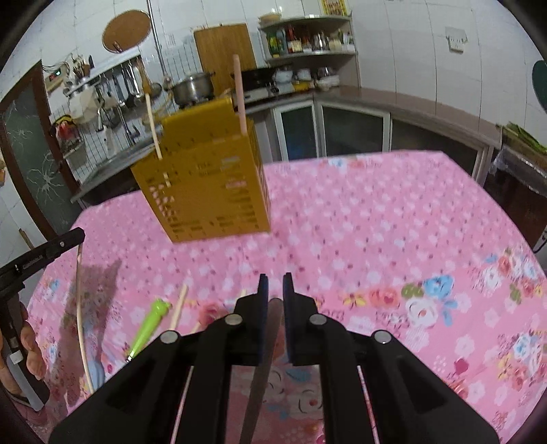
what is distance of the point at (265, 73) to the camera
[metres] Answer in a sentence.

The point at (265, 73) lies at roughly 1.077 m from the camera.

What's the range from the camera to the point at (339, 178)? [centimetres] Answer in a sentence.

The point at (339, 178) lies at roughly 33.8 cm from the camera.

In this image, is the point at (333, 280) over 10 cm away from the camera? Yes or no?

yes

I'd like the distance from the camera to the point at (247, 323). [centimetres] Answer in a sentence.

The distance between the lens and the point at (247, 323) is 7.4 cm.

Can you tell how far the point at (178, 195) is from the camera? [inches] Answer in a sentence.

Looking through the camera, the point at (178, 195) is about 9.2 in away.

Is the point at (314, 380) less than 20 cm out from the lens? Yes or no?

yes

